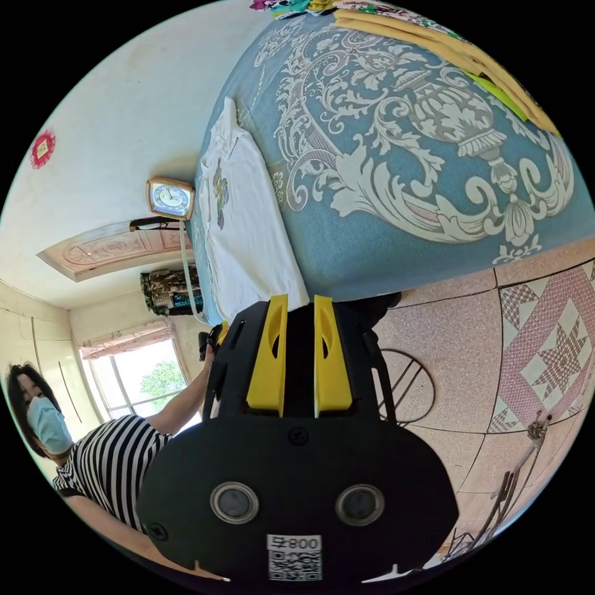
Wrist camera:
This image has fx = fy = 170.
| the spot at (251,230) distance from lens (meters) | 0.355 |
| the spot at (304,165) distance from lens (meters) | 0.198 |
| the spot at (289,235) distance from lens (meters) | 0.254 |
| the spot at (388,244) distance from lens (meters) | 0.144 |
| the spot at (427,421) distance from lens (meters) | 0.623 |
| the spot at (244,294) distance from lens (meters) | 0.451 |
